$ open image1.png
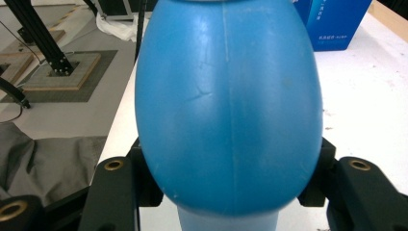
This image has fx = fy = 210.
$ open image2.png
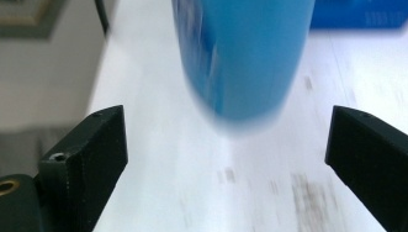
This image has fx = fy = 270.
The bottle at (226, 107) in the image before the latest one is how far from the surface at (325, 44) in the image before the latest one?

Roughly 39.6cm

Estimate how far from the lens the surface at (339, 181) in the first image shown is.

Roughly 6.9cm

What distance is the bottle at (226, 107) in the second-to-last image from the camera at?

Roughly 5.3cm

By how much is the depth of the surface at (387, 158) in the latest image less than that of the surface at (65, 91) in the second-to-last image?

132.1cm

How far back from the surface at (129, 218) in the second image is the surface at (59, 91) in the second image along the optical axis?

Roughly 86.1cm

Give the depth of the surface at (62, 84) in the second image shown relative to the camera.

Roughly 113.5cm

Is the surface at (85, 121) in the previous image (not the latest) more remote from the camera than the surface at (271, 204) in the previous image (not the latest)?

Yes

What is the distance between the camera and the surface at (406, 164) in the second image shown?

Roughly 6.8cm

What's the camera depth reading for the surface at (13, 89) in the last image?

Roughly 114.1cm

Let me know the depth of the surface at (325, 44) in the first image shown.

Roughly 36.6cm

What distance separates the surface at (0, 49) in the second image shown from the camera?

Roughly 124.0cm

